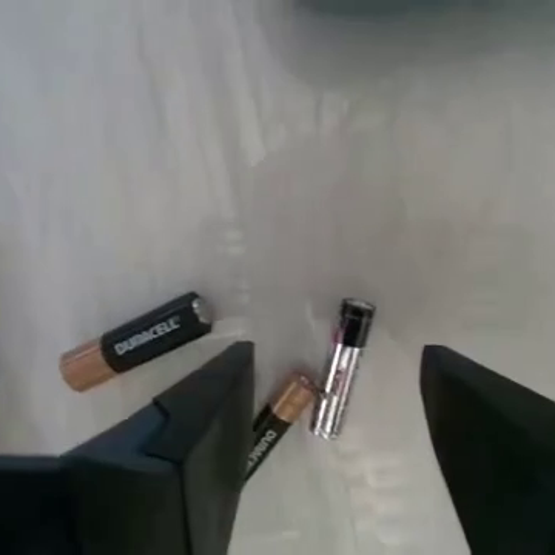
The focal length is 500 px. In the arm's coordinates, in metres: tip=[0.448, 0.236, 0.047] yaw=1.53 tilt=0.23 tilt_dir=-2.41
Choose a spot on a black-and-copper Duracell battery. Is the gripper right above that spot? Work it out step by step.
Black-and-copper Duracell battery: pixel (174, 322)
Going straight down, the gripper lands at: (336, 325)
Gap right in the image ≈ -0.047 m
Gap up in the image ≈ 0.001 m
Image right, in the arm's axes = (cos(yaw), sin(yaw)) = (cos(1.53), sin(1.53)) = (0.041, 0.999)
Image up, in the arm's axes = (-sin(yaw), cos(yaw)) = (-0.999, 0.041)
Move = gap right × image right + gap up × image up = -0.047 × (0.041, 0.999) + 0.001 × (-0.999, 0.041) = (-0.003, -0.047) m
New position = tip + move = (0.448, 0.236) + (-0.003, -0.047) = (0.445, 0.189) m
Distance to move = √((-0.003)² + (-0.047)²) = 0.047 m
Lined up (within 0.02 m)? 0.047 ≥ 0.02, so no
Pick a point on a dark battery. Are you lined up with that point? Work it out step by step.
Dark battery: pixel (292, 401)
Going straight down, the gripper lands at: (336, 325)
Gap right in the image ≈ -0.013 m
Gap up in the image ≈ -0.023 m
Image right, in the arm's axes = (cos(yaw), sin(yaw)) = (cos(1.53), sin(1.53)) = (0.041, 0.999)
Image up, in the arm's axes = (-sin(yaw), cos(yaw)) = (-0.999, 0.041)
Move = gap right × image right + gap up × image up = -0.013 × (0.041, 0.999) + (-0.023) × (-0.999, 0.041) = (0.022, -0.014) m
New position = tip + move = (0.448, 0.236) + (0.022, -0.014) = (0.470, 0.222) m
Distance to move = √(0.022² + (-0.014)²) = 0.026 m
Lined up (within 0.02 m)? 0.026 ≥ 0.02, so no
